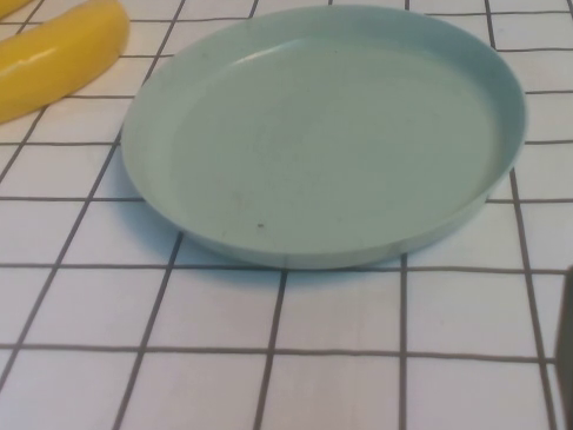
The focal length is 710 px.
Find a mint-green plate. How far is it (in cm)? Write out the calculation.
Pixel: (313, 137)
Edges: (122, 137), (524, 137)
Span in pixels = 524 - 122 = 402 px
Actual span ≈ 19.5 cm
Distance = focal length · actual span / span in pixels = 710 · 19.5 / 402 = 34.4 cm
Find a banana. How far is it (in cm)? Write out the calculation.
Pixel: (27, 71)
Edges: (28, 30), (61, 95)
Span in pixels = √((61 - 28)² + (95 - 30)²) = 73 px
Actual span ≈ 4.0 cm
Distance = focal length · actual span / span in pixels = 710 · 4.0 / 73 = 38.9 cm
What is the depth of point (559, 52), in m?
0.42
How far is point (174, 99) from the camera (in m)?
0.39
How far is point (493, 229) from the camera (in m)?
0.32
